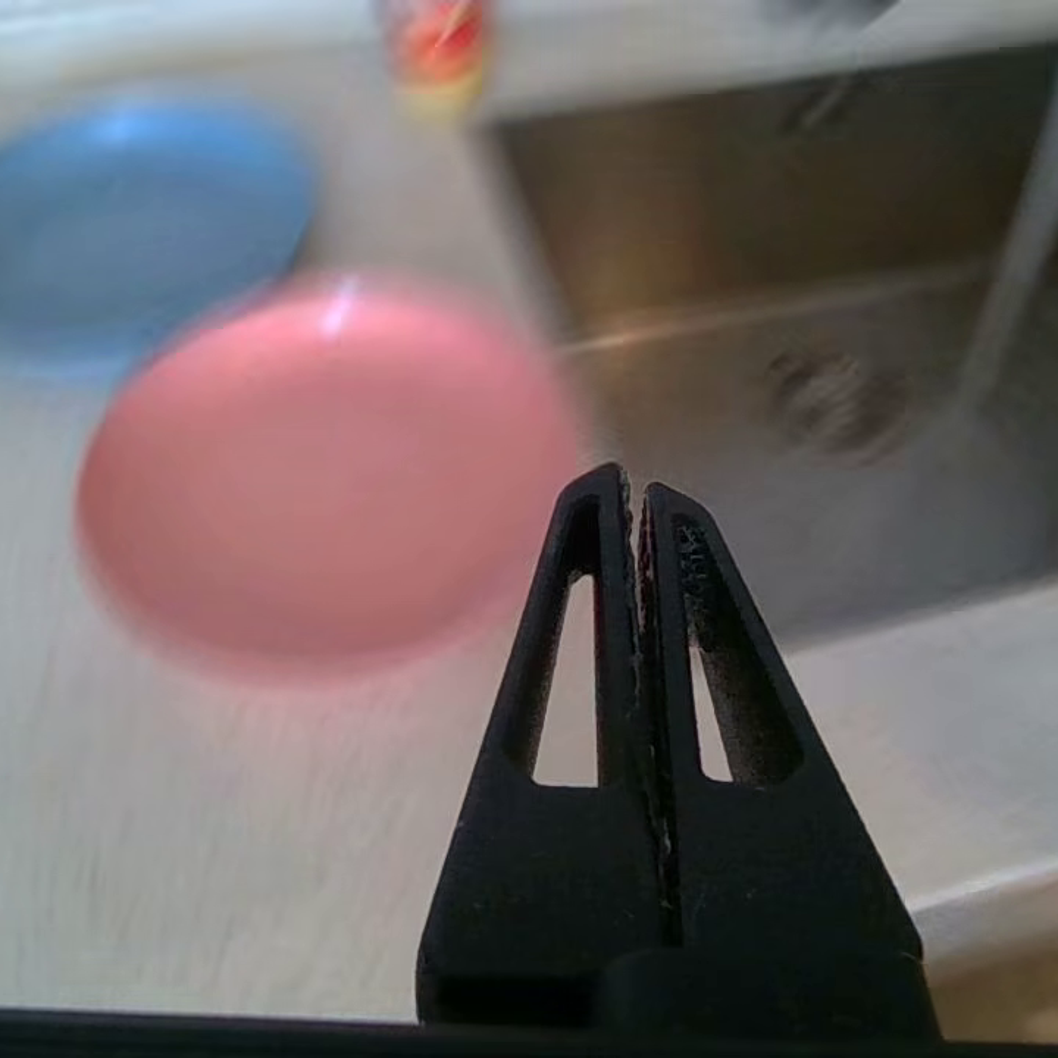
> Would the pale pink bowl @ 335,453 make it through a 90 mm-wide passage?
no
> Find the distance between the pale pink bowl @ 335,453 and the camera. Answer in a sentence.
Along the camera's viewing axis, the pale pink bowl @ 335,453 is 432 mm out.
